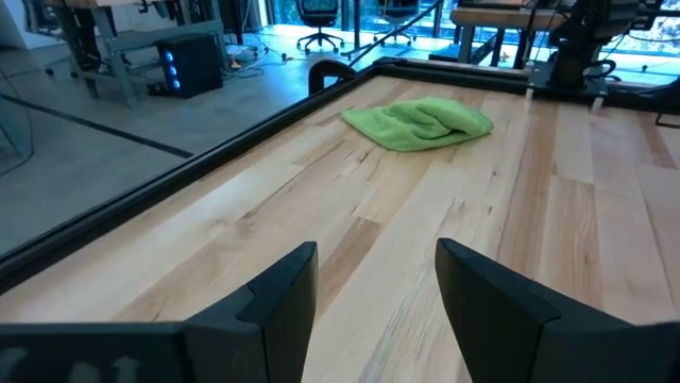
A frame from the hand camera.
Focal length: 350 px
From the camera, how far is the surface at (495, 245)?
30.4 centimeters

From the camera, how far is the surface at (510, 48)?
311.4 centimeters

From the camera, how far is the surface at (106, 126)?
270.2 centimeters

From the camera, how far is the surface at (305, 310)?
8.7 centimeters

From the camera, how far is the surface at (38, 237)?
29.2 centimeters

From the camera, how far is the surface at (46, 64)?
413.6 centimeters

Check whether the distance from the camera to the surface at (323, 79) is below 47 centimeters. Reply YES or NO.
NO

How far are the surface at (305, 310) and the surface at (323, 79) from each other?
65.6 centimeters

